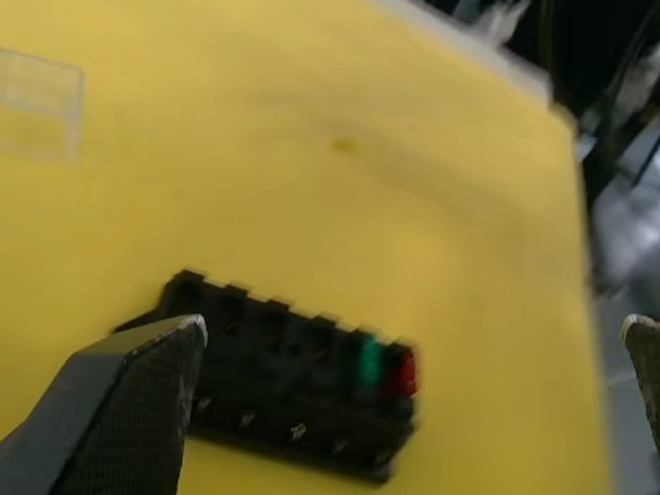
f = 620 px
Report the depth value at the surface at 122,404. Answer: approximately 6.9 cm
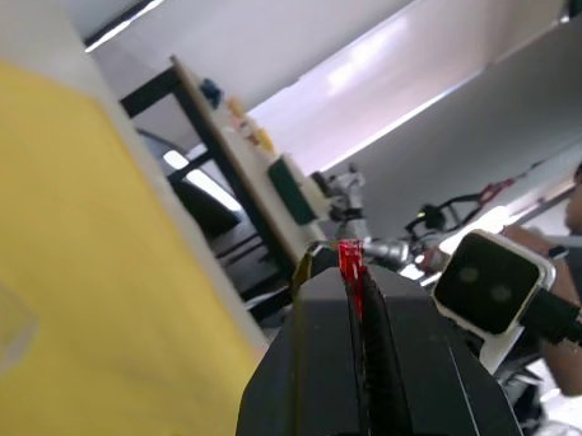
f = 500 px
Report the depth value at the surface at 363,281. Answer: approximately 9.2 cm
